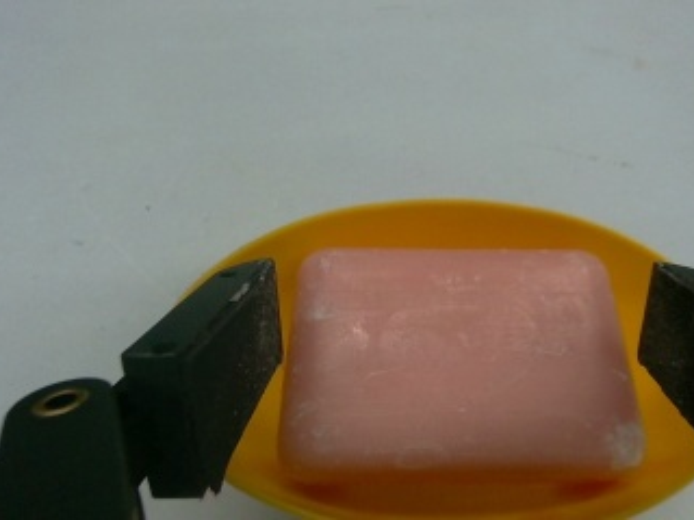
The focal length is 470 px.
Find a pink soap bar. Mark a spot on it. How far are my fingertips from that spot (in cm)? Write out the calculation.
Where the fingertips would meet: at (454, 291), depth: about 11.4 cm
Pink soap bar: at (447, 412), depth: about 8.1 cm
Forward = object depth - fingertip depth = 8.1 - 11.4 = -3.3 cm
Right of the fingertips: about -0.4 cm
Down from the fingertips: about 1.9 cm
Straight-line distance = sqrt(forward^2 + right^2 + down^2) = sqrt((-3.3)^2 + (-0.4)^2 + 1.9^2) = 3.8 cm
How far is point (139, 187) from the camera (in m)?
0.188
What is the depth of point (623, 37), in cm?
24.5
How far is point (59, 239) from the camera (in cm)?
17.5
